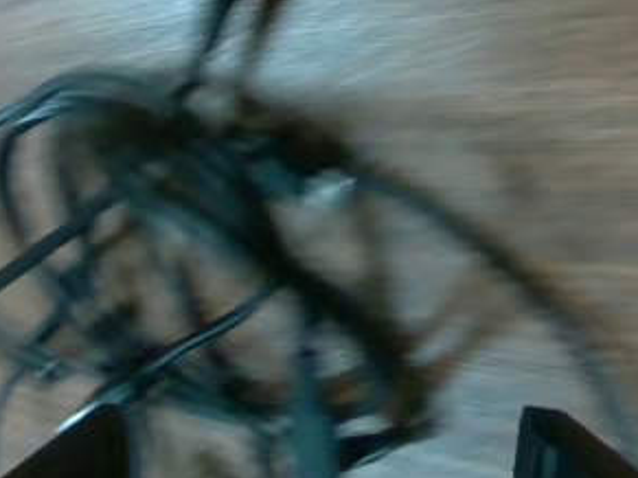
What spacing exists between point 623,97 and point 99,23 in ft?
0.415

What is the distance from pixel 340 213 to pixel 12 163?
0.112m

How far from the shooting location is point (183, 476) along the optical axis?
0.207 meters

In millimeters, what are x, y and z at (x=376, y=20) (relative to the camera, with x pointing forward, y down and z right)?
(139, -44, 11)

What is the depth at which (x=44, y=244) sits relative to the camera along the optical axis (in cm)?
21.2

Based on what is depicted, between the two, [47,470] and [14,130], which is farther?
[14,130]

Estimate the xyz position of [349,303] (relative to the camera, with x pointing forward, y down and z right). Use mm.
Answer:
(161, 14, 7)

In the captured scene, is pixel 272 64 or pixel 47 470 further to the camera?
pixel 272 64

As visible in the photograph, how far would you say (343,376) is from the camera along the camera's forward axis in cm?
16.7

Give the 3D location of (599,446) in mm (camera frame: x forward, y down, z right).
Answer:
(81, 23, 32)

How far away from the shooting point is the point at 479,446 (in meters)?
0.153

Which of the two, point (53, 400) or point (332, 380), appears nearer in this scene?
point (332, 380)

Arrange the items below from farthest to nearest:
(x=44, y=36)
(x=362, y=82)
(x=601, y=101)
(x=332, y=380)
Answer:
1. (x=44, y=36)
2. (x=332, y=380)
3. (x=362, y=82)
4. (x=601, y=101)

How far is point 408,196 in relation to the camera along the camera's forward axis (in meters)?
0.145

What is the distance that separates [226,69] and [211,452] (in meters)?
0.104

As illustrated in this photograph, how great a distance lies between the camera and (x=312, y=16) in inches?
5.72

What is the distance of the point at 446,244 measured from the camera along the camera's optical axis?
0.144m

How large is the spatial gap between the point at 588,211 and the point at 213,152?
8.6 cm

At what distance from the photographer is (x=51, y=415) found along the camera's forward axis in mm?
234

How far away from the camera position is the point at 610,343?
0.132 meters

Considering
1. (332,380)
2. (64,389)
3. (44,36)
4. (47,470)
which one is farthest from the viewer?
(64,389)

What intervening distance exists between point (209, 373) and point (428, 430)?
0.203 feet

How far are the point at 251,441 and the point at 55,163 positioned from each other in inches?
3.68
